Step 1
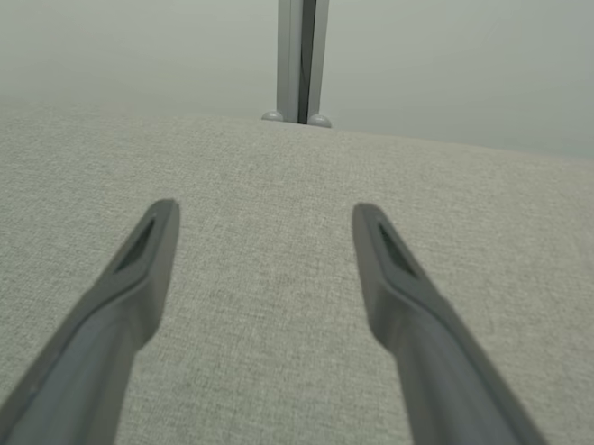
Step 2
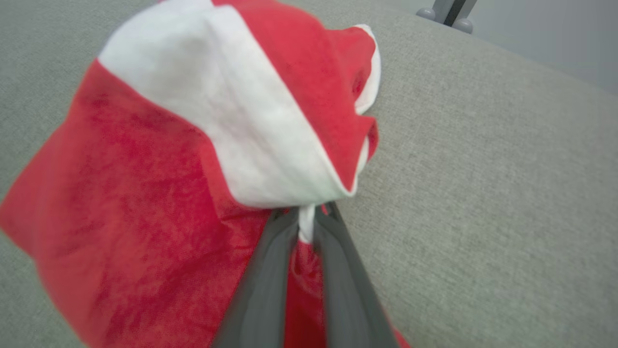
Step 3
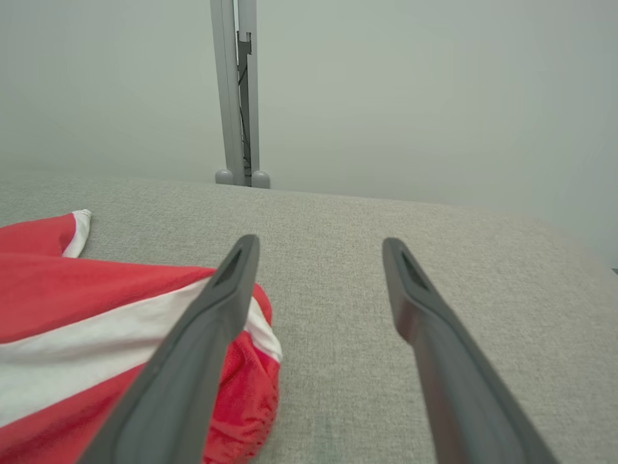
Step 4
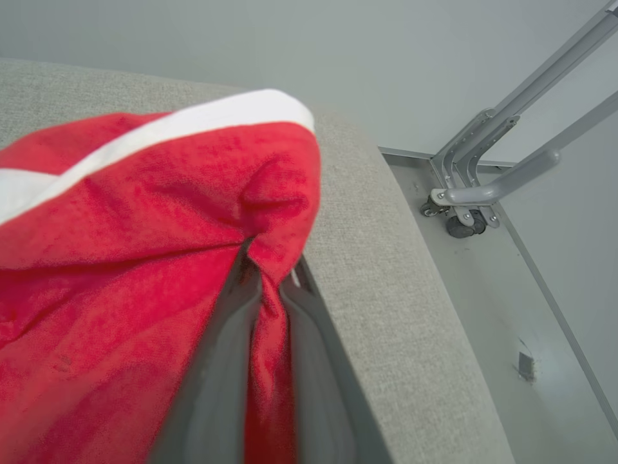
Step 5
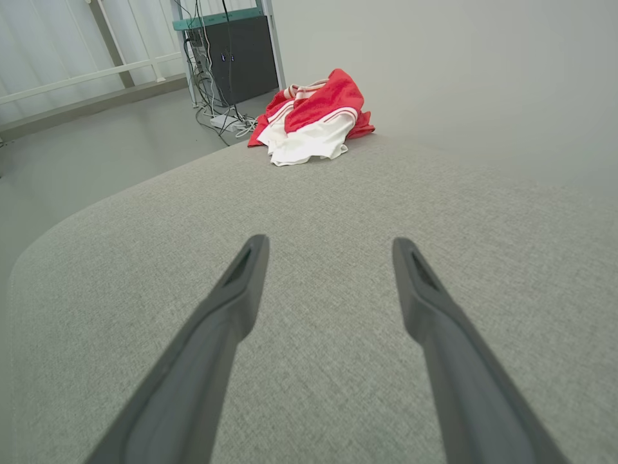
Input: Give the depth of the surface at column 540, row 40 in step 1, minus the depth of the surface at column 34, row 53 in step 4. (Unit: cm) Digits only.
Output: 17.7
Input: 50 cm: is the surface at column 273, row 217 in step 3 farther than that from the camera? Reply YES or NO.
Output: NO
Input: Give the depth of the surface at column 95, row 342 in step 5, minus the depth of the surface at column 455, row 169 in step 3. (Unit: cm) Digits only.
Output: -41.1
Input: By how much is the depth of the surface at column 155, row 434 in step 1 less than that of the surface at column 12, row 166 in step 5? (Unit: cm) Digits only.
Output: 181.4
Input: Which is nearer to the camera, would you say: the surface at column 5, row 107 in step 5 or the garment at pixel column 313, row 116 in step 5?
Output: garment at pixel column 313, row 116 in step 5
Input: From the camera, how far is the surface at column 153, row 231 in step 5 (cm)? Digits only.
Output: 33.1
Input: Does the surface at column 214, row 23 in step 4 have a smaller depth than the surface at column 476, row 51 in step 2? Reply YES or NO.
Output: NO
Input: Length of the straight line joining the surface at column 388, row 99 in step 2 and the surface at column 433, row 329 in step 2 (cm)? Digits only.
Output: 14.4
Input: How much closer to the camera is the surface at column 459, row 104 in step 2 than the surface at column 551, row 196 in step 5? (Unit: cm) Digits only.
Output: 10.8
